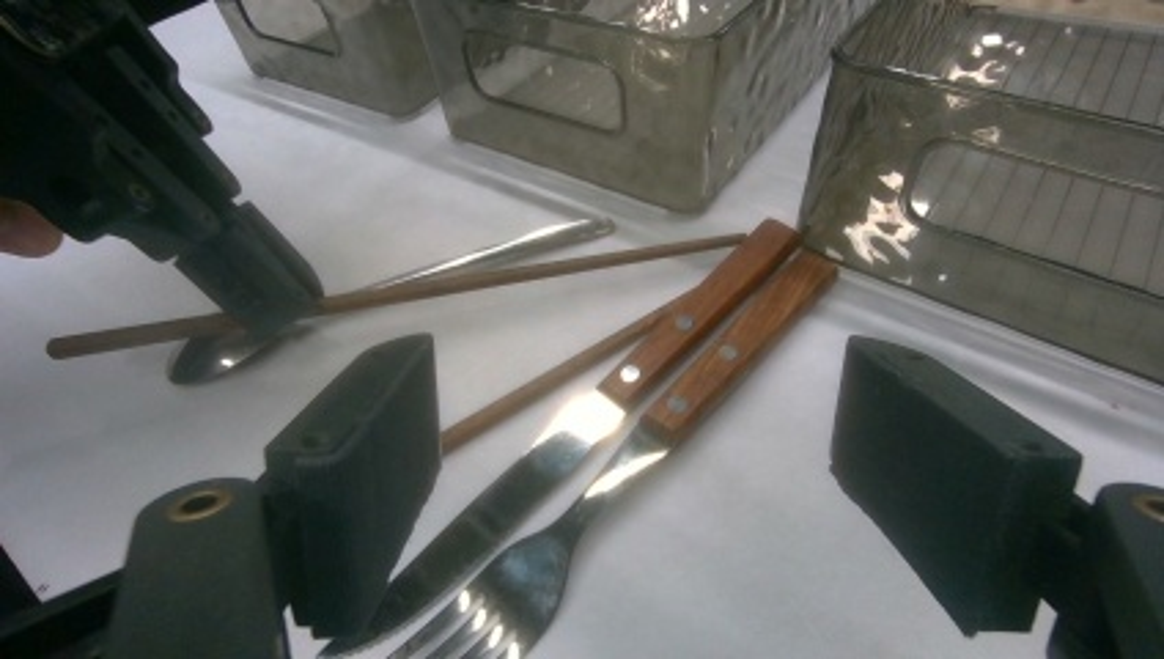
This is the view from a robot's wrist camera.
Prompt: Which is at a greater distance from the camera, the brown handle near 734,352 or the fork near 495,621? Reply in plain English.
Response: Of the brown handle near 734,352 and the fork near 495,621, the more remote from the camera is the brown handle.

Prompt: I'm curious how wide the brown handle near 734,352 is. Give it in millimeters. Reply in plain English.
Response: Width-wise, the brown handle near 734,352 comes in at 14 mm.

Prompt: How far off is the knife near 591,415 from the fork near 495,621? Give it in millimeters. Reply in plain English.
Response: The distance from the fork near 495,621 to the knife near 591,415 is 67 mm.

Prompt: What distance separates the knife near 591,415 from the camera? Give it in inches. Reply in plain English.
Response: The camera is separated from the knife near 591,415 by 7.7 in.

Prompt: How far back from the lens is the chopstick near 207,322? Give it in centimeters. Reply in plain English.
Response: The camera is separated from the chopstick near 207,322 by 21.2 cm.

